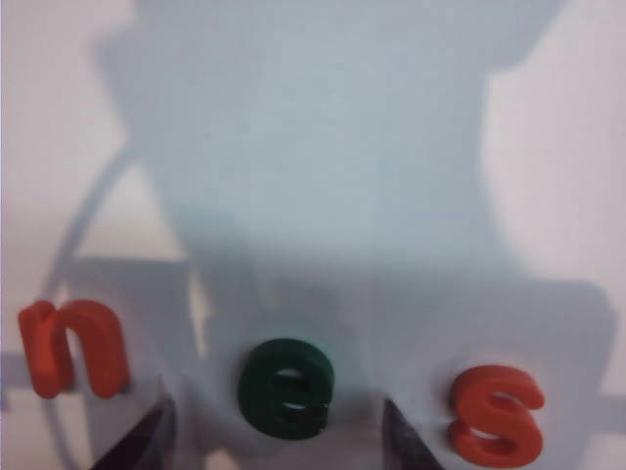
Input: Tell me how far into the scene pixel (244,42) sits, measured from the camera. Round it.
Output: I'd say 9 centimeters.
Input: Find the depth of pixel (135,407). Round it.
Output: It's 11 centimeters away.
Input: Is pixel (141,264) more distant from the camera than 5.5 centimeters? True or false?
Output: true
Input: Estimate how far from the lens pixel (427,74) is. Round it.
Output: 9 centimeters or so.
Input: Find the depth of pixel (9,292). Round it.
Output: That's 11 centimeters.
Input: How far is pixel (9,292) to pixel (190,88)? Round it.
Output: It comes to 7 centimeters.
